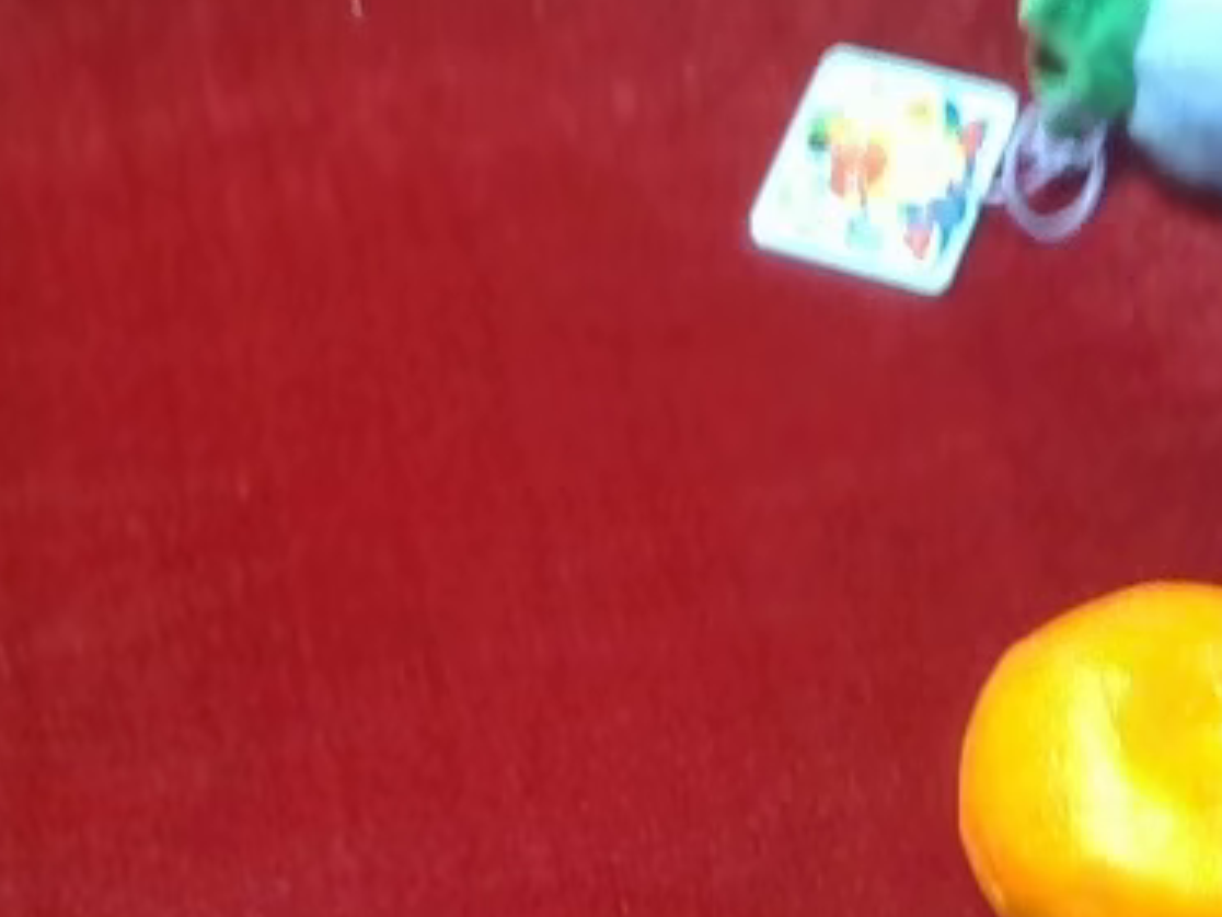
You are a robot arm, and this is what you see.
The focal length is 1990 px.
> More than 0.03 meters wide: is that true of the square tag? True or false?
true
